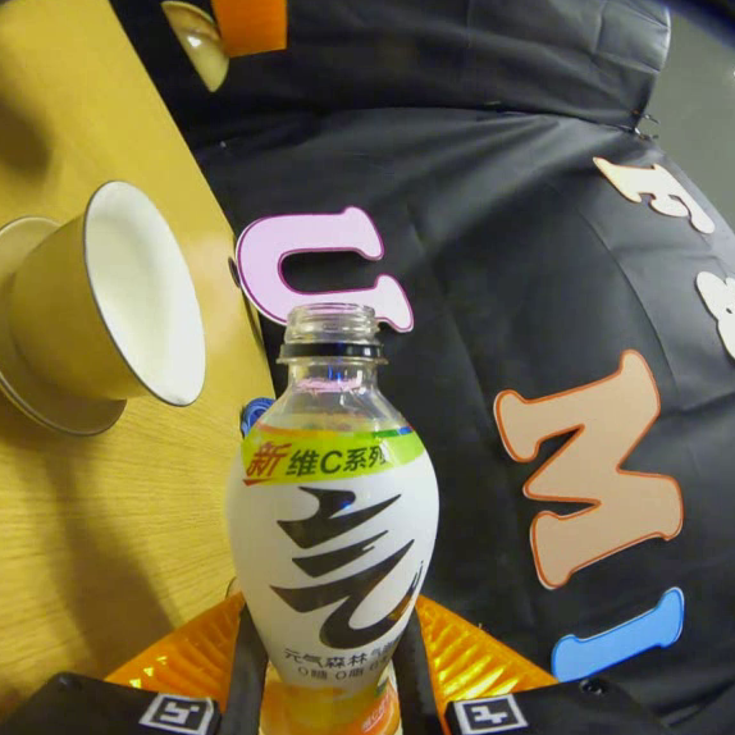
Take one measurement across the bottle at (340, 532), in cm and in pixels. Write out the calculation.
Real span ≈ 4.7 cm
Endpoints: (229, 532), (436, 532)
Apparent span = 436 − 229 = 207 px
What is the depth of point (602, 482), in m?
0.54
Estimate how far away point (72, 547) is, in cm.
9.4
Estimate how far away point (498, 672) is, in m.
0.08
